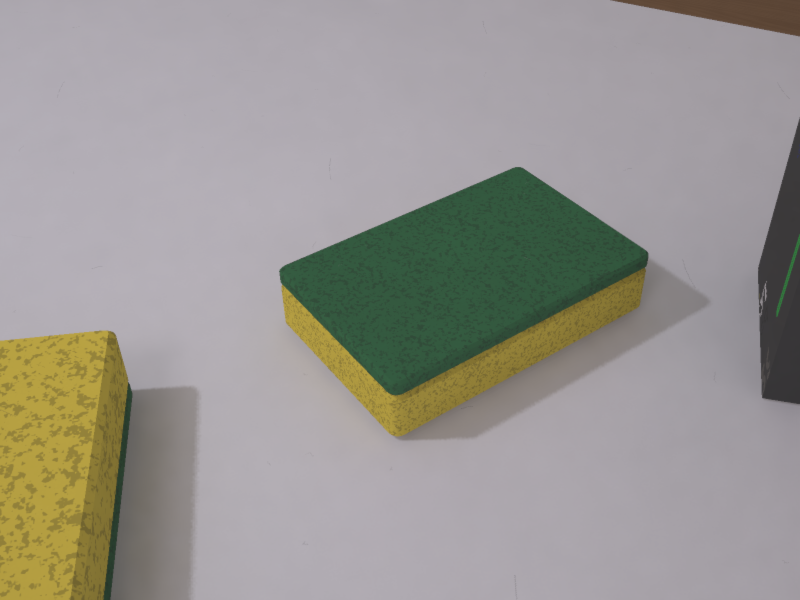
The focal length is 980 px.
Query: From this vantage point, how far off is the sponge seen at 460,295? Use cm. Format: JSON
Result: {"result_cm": 32.5}
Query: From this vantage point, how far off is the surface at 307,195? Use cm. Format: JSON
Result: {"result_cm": 41.6}
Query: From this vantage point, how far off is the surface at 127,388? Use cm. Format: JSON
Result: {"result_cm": 32.3}
